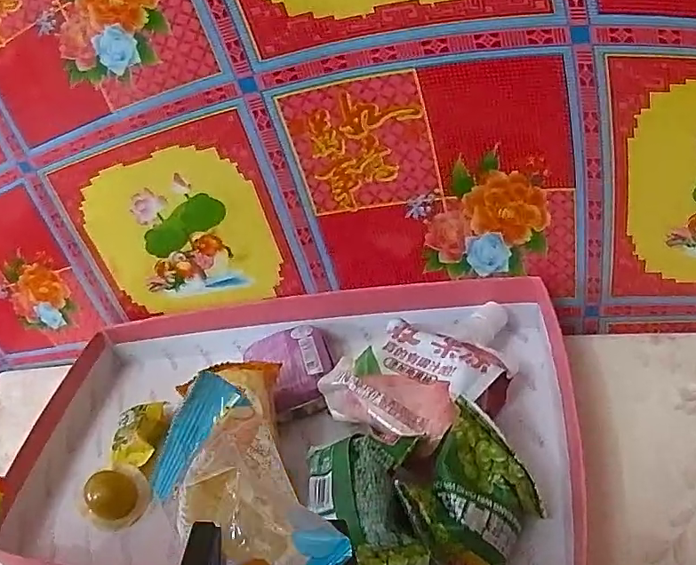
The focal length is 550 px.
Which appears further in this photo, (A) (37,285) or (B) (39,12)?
(A) (37,285)

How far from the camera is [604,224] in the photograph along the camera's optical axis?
0.814 feet

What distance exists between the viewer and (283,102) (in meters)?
0.244

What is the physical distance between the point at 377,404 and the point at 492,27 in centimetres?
16.9

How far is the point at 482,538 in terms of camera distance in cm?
16.9

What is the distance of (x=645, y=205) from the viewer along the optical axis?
0.774 feet

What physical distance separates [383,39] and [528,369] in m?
0.169

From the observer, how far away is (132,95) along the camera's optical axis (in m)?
0.249

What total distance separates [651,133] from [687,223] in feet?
0.168

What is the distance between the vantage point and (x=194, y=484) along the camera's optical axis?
115mm

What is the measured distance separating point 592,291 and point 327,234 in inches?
5.65

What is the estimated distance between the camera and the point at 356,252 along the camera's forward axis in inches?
11.31

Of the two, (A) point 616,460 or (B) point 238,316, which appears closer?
(A) point 616,460

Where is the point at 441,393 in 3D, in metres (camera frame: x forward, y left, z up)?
(0.226, -0.040, -0.046)

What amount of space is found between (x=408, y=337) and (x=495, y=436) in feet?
0.227

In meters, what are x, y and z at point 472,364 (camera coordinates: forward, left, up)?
(0.233, -0.055, -0.034)

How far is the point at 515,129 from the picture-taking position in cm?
23.2

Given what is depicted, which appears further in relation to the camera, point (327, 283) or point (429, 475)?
point (327, 283)

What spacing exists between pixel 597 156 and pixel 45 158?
11.33 inches

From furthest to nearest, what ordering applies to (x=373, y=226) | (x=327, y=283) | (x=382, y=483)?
(x=327, y=283) > (x=373, y=226) > (x=382, y=483)

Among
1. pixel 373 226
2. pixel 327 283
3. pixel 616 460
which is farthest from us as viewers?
pixel 327 283

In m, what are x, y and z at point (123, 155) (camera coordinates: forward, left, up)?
(0.271, 0.117, 0.073)

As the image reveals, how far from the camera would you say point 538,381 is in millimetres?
255
